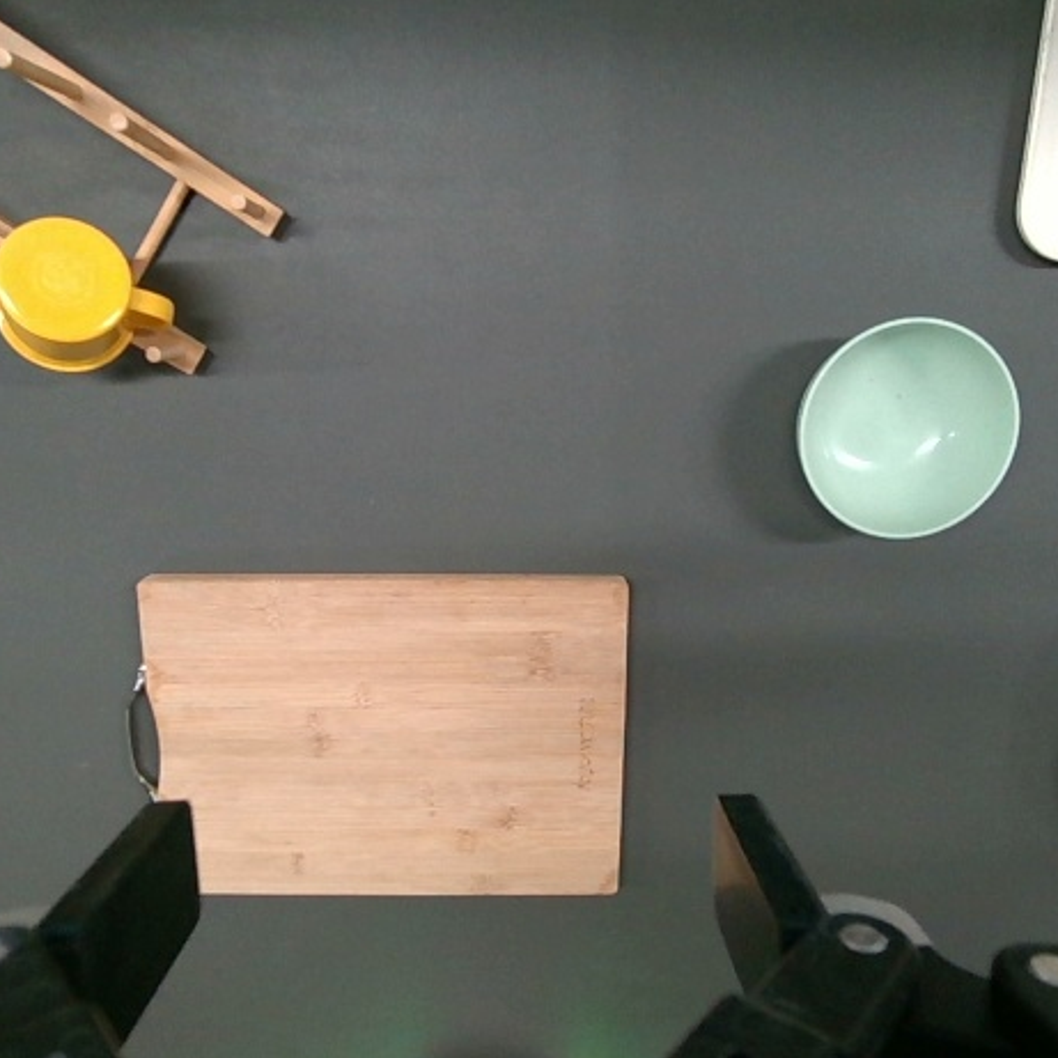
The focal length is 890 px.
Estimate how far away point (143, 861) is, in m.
0.130
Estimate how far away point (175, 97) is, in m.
0.543
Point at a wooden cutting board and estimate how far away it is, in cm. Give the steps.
Location: (372, 733)
Endpoints: (159, 735), (623, 735)
Size in the image = 623 − 159 = 464 px
True size ≈ 32.5 cm
Depth = focal length × true size ÷ size in the image = 890 × 32.5 ÷ 464 = 62.3 cm
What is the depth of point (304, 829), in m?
0.637
